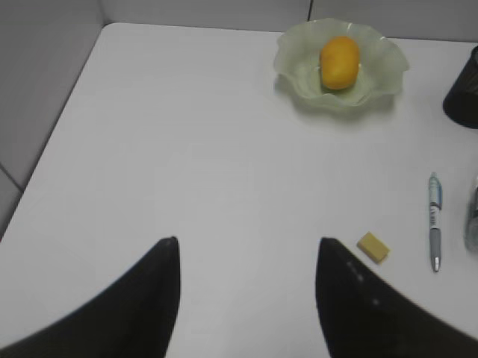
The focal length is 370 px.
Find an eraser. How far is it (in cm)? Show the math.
Position in the image: (369, 244)
Edge pixels: (366, 255), (380, 240)
Span in pixels = sqrt((380 - 366)**2 + (255 - 240)**2) = 21 px
Physical span ~ 2.4 cm
Distance from the camera = focal length * physical span / span in pixels = 370 * 2.4 / 21 = 42.3 cm
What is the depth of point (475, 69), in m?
0.526
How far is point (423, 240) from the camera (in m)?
0.459
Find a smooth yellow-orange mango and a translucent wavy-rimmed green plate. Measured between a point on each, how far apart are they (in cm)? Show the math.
Smooth yellow-orange mango: at (340, 52), depth ~ 59.7 cm
Translucent wavy-rimmed green plate: at (384, 63), depth ~ 61.7 cm
Difference in the image plane ~ 7.9 cm
Depth difference = 61.7 - 59.7 = 2.0 cm
Total distance = sqrt(difference in the image plane**2 + depth difference**2) = sqrt(7.9**2 + 2.0**2) = 8.1 cm
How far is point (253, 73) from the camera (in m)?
0.645
